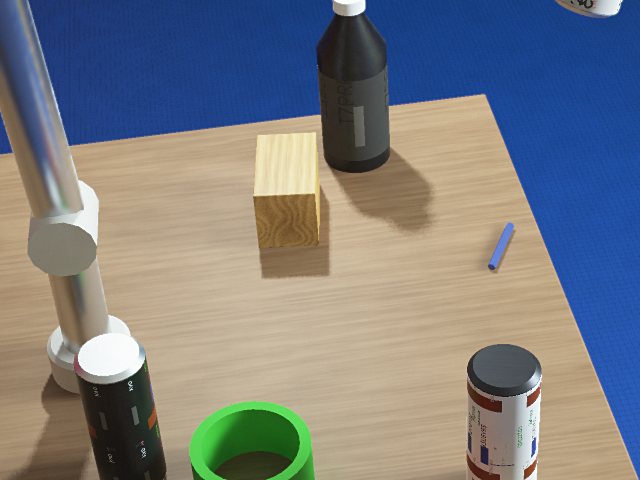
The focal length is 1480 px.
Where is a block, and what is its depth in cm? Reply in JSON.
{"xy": [286, 190], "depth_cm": 135.1}
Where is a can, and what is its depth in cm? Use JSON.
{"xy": [120, 408], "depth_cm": 108.9}
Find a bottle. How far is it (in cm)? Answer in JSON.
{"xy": [353, 90], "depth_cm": 140.6}
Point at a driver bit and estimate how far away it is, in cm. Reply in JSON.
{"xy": [500, 246], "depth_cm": 135.6}
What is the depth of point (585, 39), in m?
2.80
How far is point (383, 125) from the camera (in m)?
1.45
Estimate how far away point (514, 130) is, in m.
2.58
